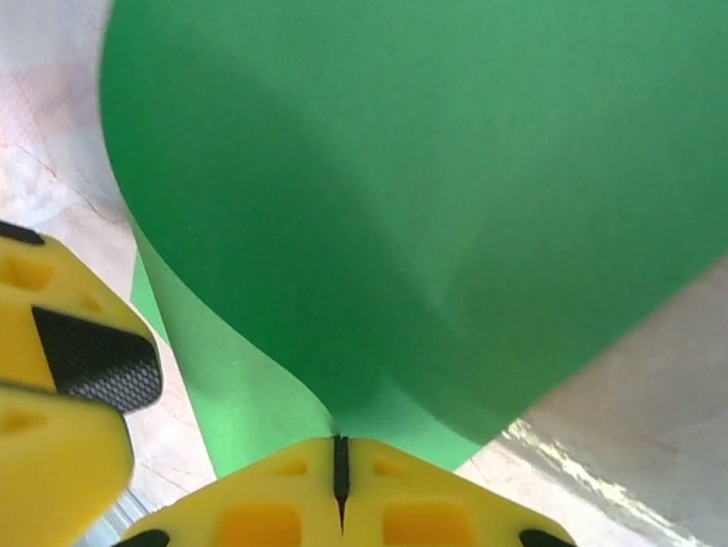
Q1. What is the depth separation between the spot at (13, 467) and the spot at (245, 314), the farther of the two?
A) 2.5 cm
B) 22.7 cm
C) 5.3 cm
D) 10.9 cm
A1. C)

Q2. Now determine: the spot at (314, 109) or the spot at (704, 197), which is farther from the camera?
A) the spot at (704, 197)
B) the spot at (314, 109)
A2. B)

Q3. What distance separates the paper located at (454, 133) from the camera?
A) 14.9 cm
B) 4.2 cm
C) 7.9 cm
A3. C)

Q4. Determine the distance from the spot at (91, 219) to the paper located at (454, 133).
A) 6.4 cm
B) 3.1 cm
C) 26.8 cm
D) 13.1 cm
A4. D)

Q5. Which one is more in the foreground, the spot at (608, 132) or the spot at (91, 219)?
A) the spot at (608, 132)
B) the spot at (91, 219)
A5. A)

